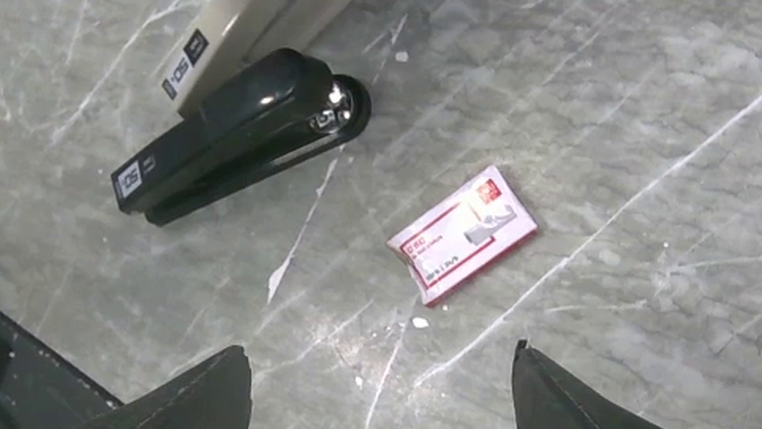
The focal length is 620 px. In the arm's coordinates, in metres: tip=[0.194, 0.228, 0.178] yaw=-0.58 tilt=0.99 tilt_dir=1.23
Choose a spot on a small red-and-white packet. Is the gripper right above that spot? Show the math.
Small red-and-white packet: at (479, 222)
Going straight down, the gripper lands at: (512, 343)
Gap right in the image ≈ -0.012 m
Gap up in the image ≈ 0.059 m
Image right, in the arm's axes = (cos(yaw), sin(yaw)) = (cos(-0.58), sin(-0.58)) = (0.836, -0.548)
Image up, in the arm's axes = (-sin(yaw), cos(yaw)) = (0.548, 0.836)
Move = gap right · image right + gap up · image up = -0.012 · (0.836, -0.548) + 0.059 · (0.548, 0.836) = (0.022, 0.056) m
Goal = tip + move = (0.194, 0.228) + (0.022, 0.056) = (0.216, 0.284) m
Length of the move = √(0.022² + 0.056²) = 0.060 m
Lined up (within 0.02 m)? 0.060 ≥ 0.02, so no
